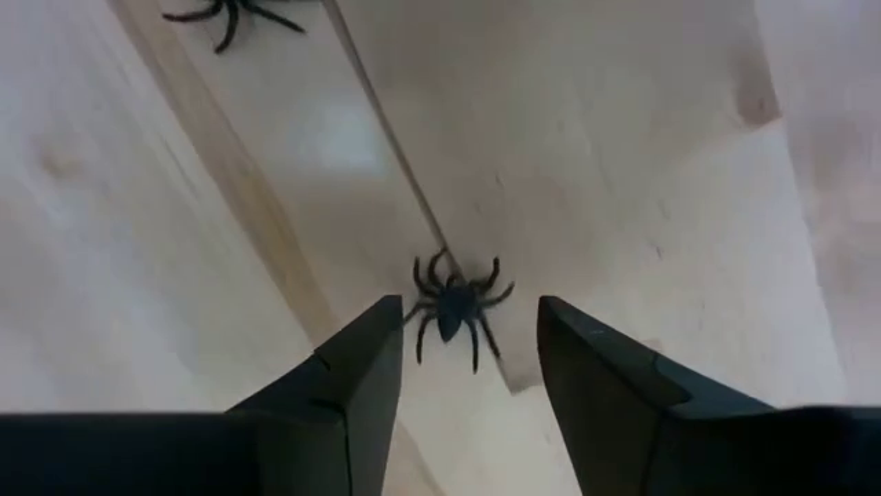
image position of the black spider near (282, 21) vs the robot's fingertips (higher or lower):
Higher
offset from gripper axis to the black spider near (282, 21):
Left 4.6 cm, then up 6.7 cm
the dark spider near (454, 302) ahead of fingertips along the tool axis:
1.0 cm
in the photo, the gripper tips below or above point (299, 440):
Above
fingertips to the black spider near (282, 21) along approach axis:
1.6 cm
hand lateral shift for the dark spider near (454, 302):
Left 0.6 cm
